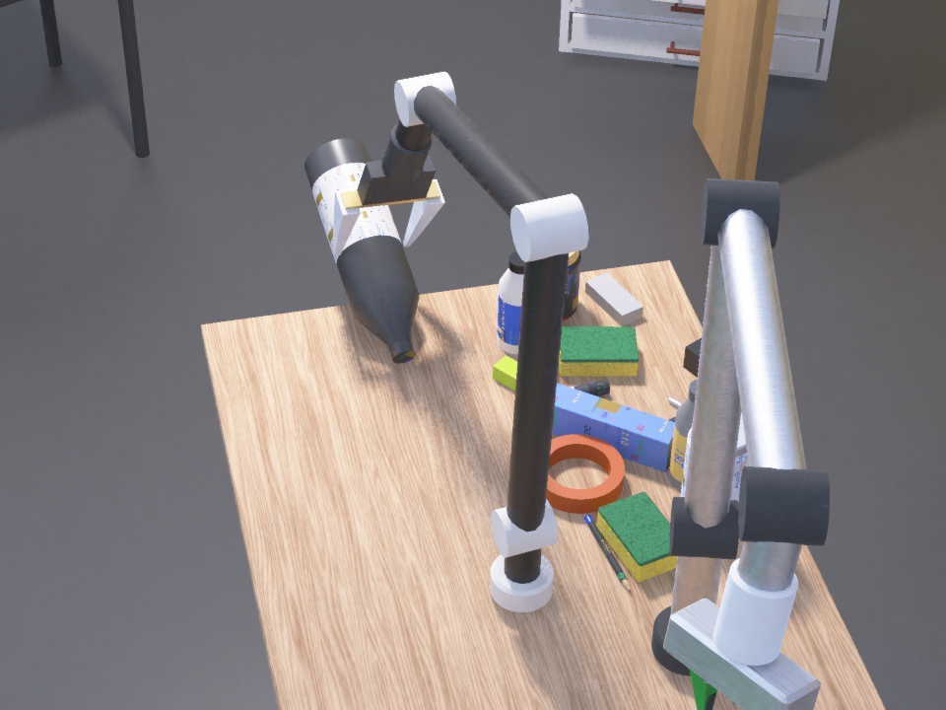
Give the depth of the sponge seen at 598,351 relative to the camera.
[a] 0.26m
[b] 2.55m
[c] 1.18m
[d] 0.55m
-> b
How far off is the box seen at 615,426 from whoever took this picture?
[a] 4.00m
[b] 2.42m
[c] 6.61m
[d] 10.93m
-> b
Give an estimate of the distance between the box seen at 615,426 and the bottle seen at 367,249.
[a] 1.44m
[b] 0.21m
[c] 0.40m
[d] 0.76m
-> c
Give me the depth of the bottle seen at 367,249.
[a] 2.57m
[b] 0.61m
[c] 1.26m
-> a
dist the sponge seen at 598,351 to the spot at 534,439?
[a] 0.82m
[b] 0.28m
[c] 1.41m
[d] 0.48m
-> d
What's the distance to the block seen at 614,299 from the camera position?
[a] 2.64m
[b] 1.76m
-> a
